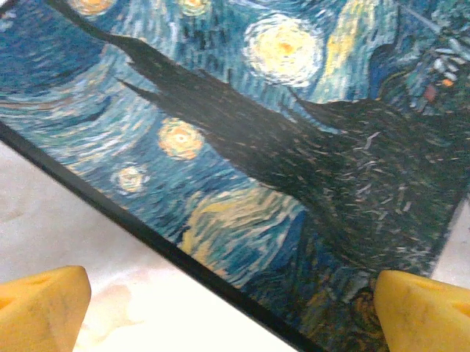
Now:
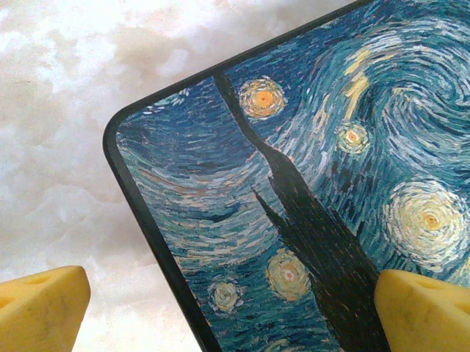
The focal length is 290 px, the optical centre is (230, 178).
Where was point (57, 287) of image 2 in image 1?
on the gripper
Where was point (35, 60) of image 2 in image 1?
out of view
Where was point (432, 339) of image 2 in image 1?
on the gripper
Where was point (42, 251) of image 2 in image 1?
out of view
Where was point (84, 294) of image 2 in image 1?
on the gripper
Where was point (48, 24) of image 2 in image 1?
out of view
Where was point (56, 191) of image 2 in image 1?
out of view
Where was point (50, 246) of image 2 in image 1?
out of view
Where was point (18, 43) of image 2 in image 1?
out of view
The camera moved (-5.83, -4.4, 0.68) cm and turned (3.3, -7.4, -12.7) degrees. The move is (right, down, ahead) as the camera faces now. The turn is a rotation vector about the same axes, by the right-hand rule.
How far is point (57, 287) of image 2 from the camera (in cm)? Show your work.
In image 1: it moves with the camera, so can't triangulate
Depth ~ 7.8 cm
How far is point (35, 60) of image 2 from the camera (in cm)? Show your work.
In image 1: out of view, so can't triangulate
Depth ~ 20.0 cm
